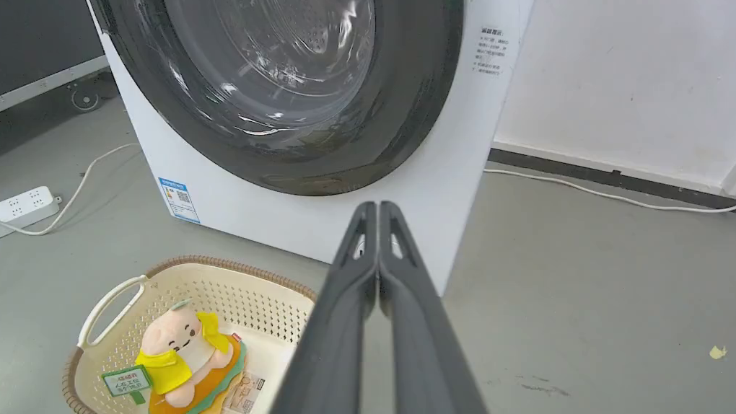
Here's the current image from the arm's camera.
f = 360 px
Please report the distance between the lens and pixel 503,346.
62.8 cm
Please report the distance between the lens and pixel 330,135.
46.2 cm
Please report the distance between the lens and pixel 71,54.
103.1 cm
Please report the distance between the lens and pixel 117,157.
99.7 cm
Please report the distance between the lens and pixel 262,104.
53.0 cm
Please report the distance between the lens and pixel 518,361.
60.8 cm
